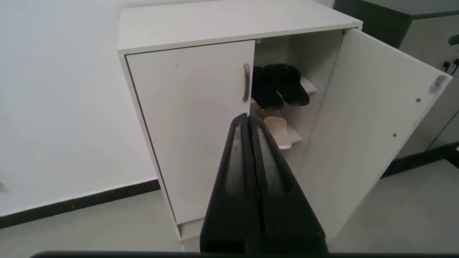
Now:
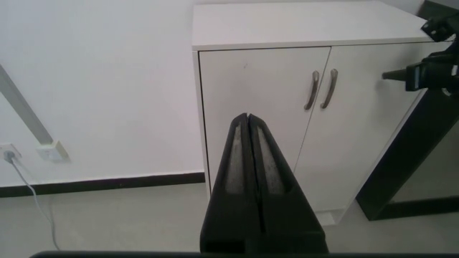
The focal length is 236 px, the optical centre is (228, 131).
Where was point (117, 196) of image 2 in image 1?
[72, 218]
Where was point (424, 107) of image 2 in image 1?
hidden
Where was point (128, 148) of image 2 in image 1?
[76, 166]
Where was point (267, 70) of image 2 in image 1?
[200, 68]
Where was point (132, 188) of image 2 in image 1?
[88, 207]
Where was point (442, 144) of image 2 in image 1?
hidden
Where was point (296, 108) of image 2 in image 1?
[235, 101]
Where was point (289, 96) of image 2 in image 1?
[226, 91]
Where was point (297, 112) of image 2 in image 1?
[237, 104]
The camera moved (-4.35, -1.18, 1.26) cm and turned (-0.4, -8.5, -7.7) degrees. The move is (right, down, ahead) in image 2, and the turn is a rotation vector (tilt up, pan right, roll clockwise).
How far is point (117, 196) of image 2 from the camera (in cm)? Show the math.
Match in image 1: (72, 218)
Lens distortion: small
With the camera's turn undone = (72, 218) rotated by (0.4, 8.5, 7.7) degrees = (109, 191)
Shift in x = 109 - 117 = -8 px, too small to triangulate
Estimated depth ≈ 101.5 cm
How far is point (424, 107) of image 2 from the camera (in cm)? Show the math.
Match in image 1: hidden, so can't triangulate
Estimated depth ≈ 66.2 cm
